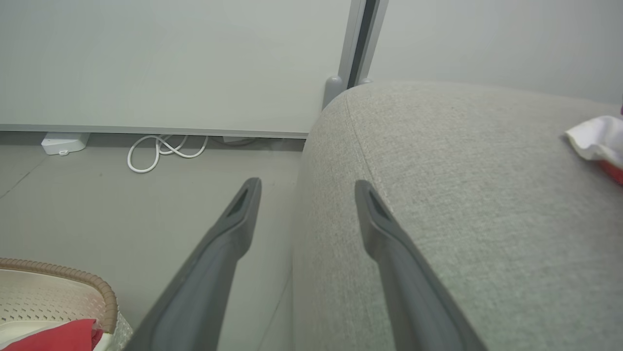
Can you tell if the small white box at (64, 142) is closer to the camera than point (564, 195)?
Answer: No
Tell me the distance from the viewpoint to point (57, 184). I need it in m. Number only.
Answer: 0.535
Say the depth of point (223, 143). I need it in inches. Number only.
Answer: 28.0
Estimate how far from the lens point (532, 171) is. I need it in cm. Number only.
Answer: 14.2
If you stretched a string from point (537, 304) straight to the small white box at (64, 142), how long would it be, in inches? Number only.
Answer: 35.8
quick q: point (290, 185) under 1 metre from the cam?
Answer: Yes
